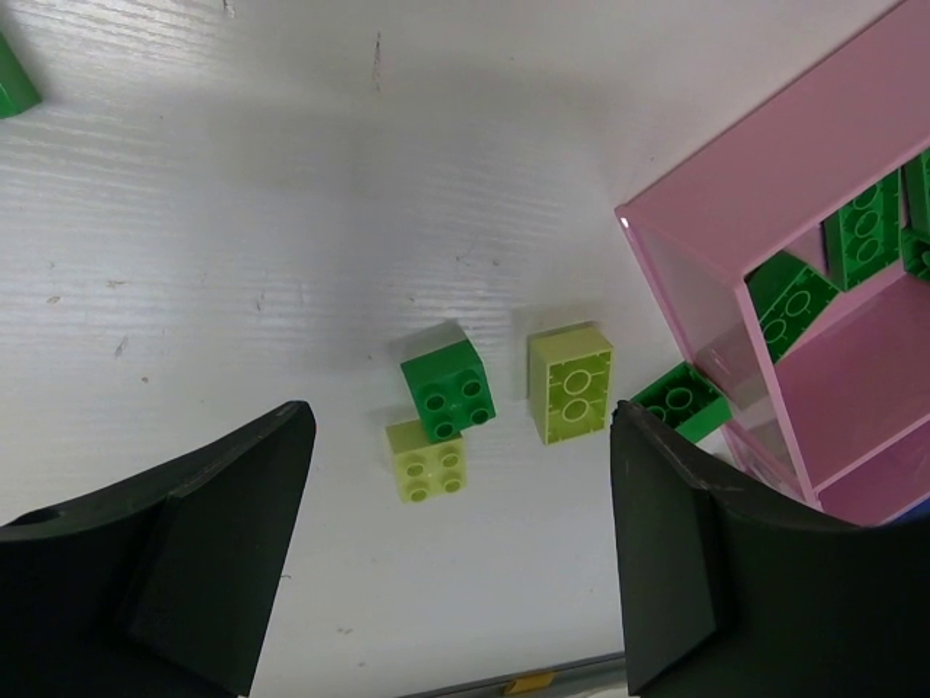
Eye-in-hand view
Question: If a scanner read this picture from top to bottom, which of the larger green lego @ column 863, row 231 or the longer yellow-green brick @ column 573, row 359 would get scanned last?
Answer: The longer yellow-green brick.

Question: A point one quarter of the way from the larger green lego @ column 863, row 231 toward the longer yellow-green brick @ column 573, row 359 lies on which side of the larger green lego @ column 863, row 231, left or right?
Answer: Left.

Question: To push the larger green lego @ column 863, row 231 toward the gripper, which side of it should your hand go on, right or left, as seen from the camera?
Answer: Right.

